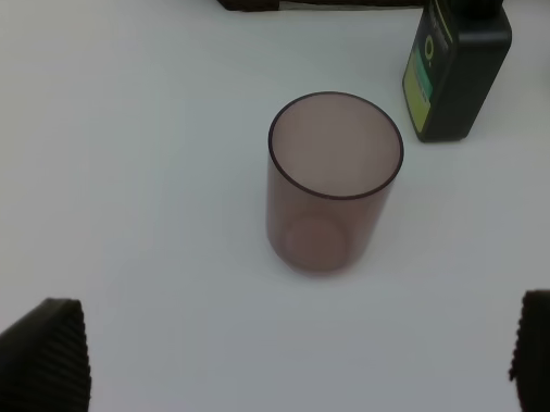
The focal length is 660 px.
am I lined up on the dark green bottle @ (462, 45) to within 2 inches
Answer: no
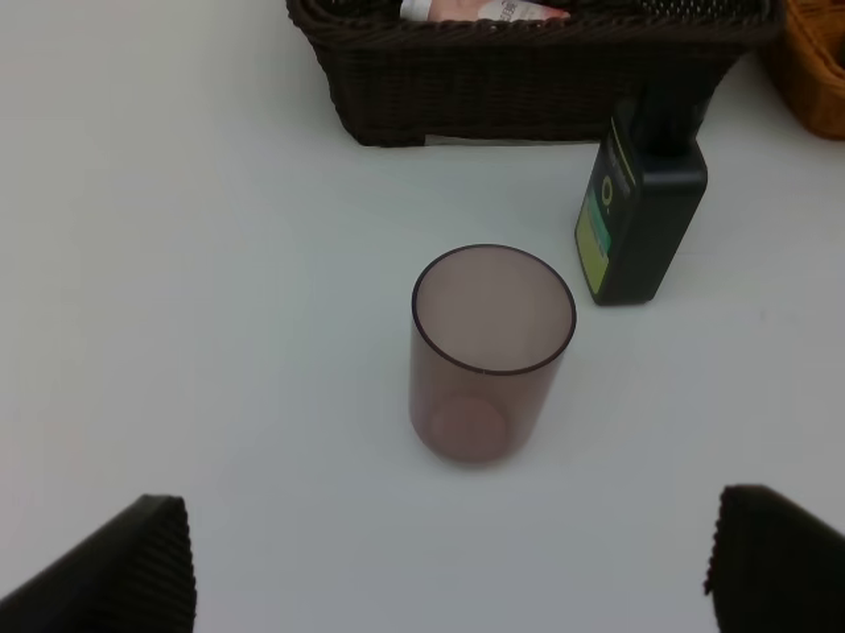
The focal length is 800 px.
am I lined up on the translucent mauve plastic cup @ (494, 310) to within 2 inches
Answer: no
